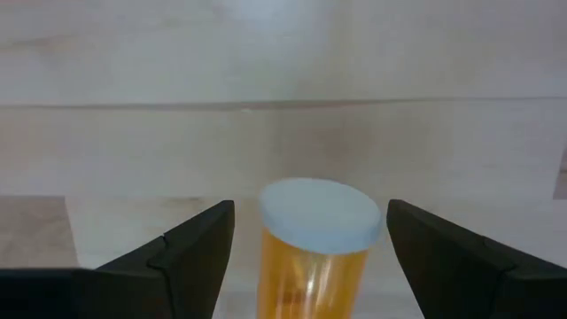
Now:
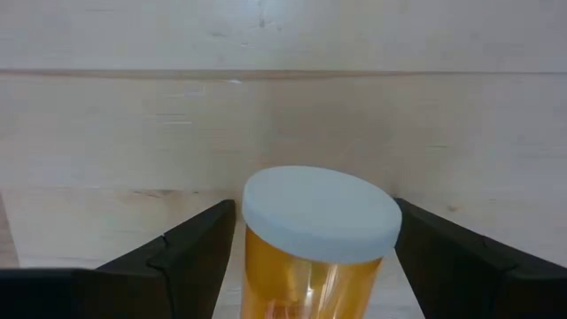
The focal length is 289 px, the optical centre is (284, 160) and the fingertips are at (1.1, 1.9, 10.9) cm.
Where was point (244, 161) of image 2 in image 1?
[260, 175]
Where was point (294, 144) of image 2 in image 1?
[300, 162]
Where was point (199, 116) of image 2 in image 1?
[223, 141]
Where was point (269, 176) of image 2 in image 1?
[280, 186]
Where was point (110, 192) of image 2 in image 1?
[152, 199]
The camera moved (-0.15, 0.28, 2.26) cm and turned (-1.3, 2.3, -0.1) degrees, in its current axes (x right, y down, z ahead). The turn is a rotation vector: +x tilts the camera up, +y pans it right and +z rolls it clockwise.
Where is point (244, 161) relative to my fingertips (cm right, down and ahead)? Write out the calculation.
In image 1: (260, 175)
Lens distortion: small
With the camera's turn undone = (260, 175) rotated by (1.3, -2.3, 0.1) degrees = (248, 168)
Disparity in y = 168 − 161 = 7 px, too small to triangulate
Estimated depth ≈ 9.9 cm
Right of the camera = (x − centre x) × depth ÷ focal length = (244 − 284) × 9.9 ÷ 289 = -1.4 cm
Down from the camera = (y − centre y) × depth ÷ focal length = (161 − 160) × 9.9 ÷ 289 = 0.0 cm
Offset = (right, down, depth) − fingertips = (-1.4, 0.0, 9.9) − (1.1, 1.9, 10.9) = (-2.5, -1.9, -1.0) cm
Between the fingers? no
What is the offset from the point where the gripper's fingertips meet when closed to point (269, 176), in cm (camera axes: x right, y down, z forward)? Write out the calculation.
In image 1: (280, 186)
Lens distortion: small
With the camera's turn undone = (280, 186) rotated by (1.3, -2.3, 0.1) degrees = (268, 179)
Disparity in y = 179 − 176 = 3 px, too small to triangulate
Estimated depth ≈ 9.7 cm
Right of the camera = (x − centre x) × depth ÷ focal length = (269 − 284) × 9.7 ÷ 289 = -0.5 cm
Down from the camera = (y − centre y) × depth ÷ focal length = (176 − 160) × 9.7 ÷ 289 = 0.5 cm
Offset = (right, down, depth) − fingertips = (-0.5, 0.5, 9.7) − (1.1, 1.9, 10.9) = (-1.6, -1.4, -1.2) cm
Between the fingers? maybe
